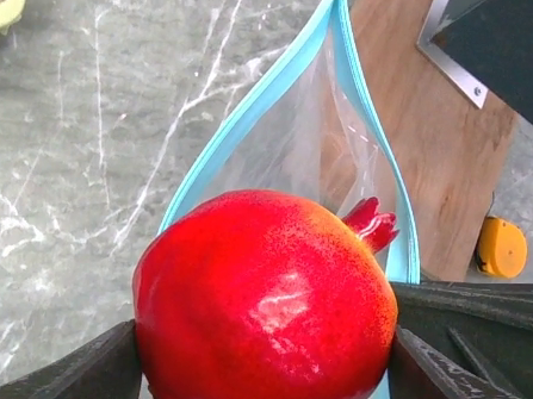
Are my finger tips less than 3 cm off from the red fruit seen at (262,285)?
Nope.
